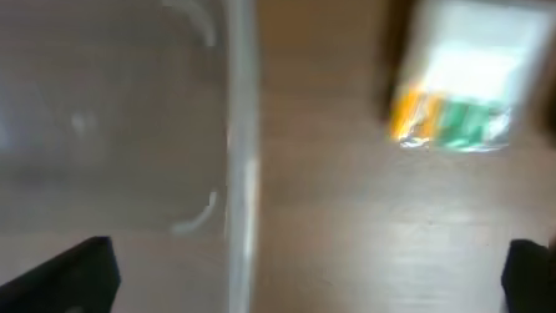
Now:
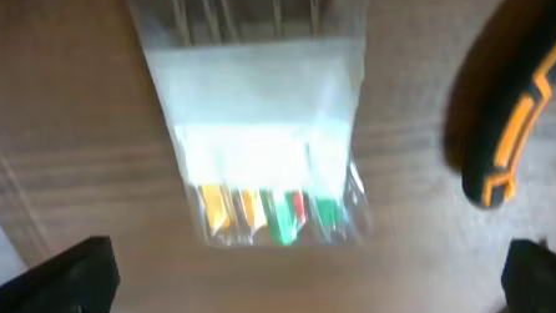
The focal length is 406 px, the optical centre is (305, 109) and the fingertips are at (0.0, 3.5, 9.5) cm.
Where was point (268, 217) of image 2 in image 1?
[453, 123]
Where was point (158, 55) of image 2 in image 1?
out of view
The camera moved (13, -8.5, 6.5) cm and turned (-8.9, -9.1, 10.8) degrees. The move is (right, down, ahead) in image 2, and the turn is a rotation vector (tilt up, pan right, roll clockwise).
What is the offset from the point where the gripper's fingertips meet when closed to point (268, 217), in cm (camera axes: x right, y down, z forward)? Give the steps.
Match in image 1: (453, 123)
Lens distortion: small
Corrected for the turn = (453, 123) rotated by (8.9, 9.1, -10.8) degrees = (527, 21)
Disparity in x = 527 - 268 = 259 px
Pixels from centre = 527 - 305 = 222 px
Depth = (focal length * move right - pixels from centre * move ahead) / disparity = (406 * 13 - 222 * 6.5) / 259 = (5278 - 1443) / 259 = 3835 / 259 = 14.8 cm
Right of the camera = (x - centre x) * depth / focal length = (268 - 305) * 14.8 / 406 = -1.3 cm
Down from the camera = (y - centre y) * depth / focal length = (217 - 109) * 14.8 / 406 = 3.9 cm
Offset = (right, down, depth) - fingertips = (-1.3, 3.9, 14.8) - (0.0, 3.5, 9.5) = (-1.3, 0.4, 5.3) cm
Between the fingers? no
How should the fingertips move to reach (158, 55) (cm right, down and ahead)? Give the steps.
Match in image 1: out of view, so can't triangulate
Estimated depth: about 11.8 cm
Right of the camera = (x - centre x) * depth / focal length = (158 - 305) * 11.8 / 406 = -4.3 cm
Down from the camera = (y - centre y) * depth / focal length = (55 - 109) * 11.8 / 406 = -1.6 cm
Offset = (right, down, depth) - fingertips = (-4.3, -1.6, 11.8) - (0.0, 3.5, 9.5) = (-4.3, -5.1, 2.3) cm
Between the fingers? no
